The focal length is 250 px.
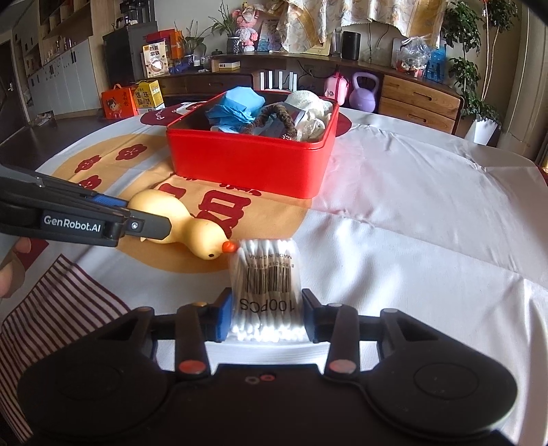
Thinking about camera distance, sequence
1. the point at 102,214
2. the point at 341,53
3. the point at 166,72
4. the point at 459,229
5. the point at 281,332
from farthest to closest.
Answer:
the point at 166,72 > the point at 341,53 > the point at 459,229 > the point at 281,332 > the point at 102,214

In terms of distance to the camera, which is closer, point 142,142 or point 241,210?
point 241,210

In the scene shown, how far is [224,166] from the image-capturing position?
0.26 meters

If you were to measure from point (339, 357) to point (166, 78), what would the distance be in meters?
2.18

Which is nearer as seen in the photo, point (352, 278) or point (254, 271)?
point (254, 271)

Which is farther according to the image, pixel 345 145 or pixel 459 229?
pixel 345 145

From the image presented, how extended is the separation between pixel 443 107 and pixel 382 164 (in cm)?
132.3

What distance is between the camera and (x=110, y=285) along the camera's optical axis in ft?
0.59

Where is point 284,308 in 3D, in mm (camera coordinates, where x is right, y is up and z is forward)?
(8, -39, 130)

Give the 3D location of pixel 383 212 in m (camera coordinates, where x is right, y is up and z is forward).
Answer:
(0.117, 0.022, 0.243)

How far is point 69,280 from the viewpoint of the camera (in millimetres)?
179

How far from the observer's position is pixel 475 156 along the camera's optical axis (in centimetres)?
35.8

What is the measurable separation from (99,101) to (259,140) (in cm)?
293.9

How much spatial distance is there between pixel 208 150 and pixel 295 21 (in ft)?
5.47

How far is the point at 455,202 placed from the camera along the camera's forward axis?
0.26m

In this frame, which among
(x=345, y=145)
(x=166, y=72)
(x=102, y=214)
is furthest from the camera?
(x=166, y=72)

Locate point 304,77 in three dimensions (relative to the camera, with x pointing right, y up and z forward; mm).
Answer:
(264, 1146, 1611)

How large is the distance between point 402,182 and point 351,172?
0.225 feet

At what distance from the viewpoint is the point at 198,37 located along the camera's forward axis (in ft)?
5.31

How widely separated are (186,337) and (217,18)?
7.402ft

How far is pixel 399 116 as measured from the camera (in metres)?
1.27

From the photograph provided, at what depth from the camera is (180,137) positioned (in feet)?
0.82

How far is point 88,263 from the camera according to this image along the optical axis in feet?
0.64
